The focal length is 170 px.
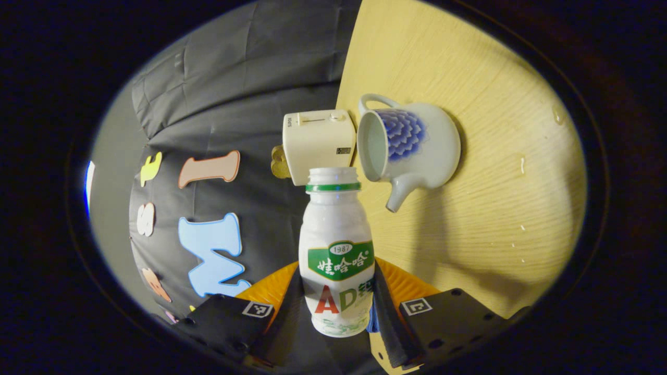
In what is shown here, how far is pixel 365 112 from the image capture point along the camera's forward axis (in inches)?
5.48

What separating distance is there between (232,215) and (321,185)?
0.528 meters

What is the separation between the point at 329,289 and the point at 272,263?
1.486 ft

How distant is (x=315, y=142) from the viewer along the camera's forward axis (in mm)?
338

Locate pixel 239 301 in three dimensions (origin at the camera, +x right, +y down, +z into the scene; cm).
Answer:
(-5.3, 7.2, 6.3)

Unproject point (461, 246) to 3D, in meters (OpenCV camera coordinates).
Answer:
(0.131, 0.065, 0.125)

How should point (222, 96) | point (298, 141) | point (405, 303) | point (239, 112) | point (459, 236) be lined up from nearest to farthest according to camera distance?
point (405, 303)
point (459, 236)
point (298, 141)
point (222, 96)
point (239, 112)

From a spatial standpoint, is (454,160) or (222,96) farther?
(222,96)

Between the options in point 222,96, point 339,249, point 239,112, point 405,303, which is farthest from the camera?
point 239,112

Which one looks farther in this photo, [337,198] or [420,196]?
[420,196]

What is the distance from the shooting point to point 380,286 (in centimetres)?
9.3

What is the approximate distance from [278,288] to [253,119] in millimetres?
715

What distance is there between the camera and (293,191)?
1.827ft

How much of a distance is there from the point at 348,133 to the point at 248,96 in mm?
488

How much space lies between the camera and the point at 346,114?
0.361 meters

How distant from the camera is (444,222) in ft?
0.509

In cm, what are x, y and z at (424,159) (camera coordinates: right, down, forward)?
(7.3, -2.9, 11.8)

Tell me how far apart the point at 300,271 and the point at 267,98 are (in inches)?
26.33

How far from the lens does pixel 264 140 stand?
24.34 inches

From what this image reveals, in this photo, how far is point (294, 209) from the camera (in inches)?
21.12

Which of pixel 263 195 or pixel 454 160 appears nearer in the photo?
pixel 454 160

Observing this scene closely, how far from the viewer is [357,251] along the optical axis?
105 mm

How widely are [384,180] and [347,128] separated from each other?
0.247 meters
